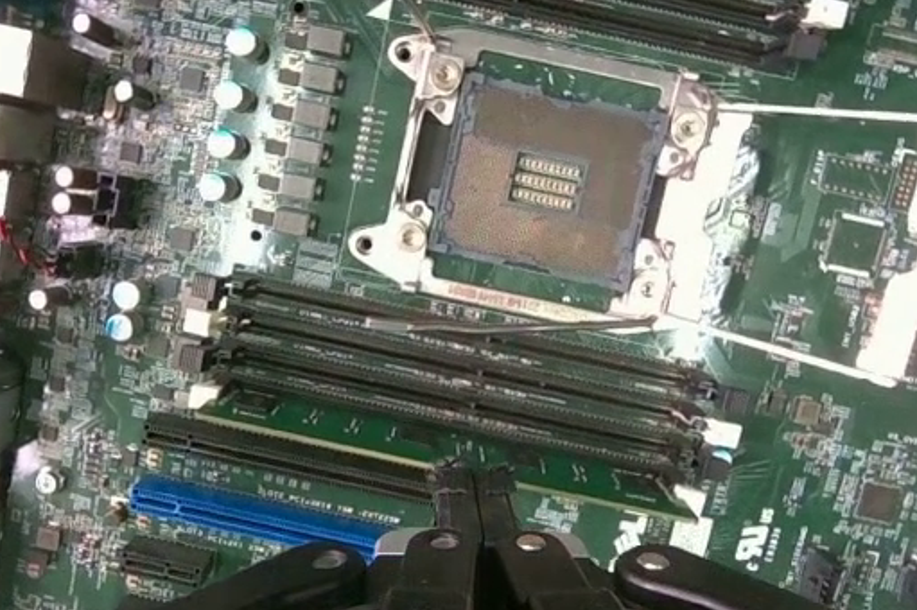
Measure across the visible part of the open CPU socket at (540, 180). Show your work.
True span ≈ 10.3 cm
Edges: (403, 151), (748, 226)
Apparent span = sqrt((748 - 403)^2 + (226 - 151)^2) = 353 px
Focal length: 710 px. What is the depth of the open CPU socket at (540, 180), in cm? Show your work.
Depth = focal length * true span / apparent span = 710 * 10.3 / 353 = 20.7 cm
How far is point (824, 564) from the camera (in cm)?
21.2
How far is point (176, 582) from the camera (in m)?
0.21
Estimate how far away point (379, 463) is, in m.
0.21
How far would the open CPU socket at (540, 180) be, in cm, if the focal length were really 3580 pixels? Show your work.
Depth = focal length * true span / apparent span = 3580 * 10.3 / 353 = 104.5 cm
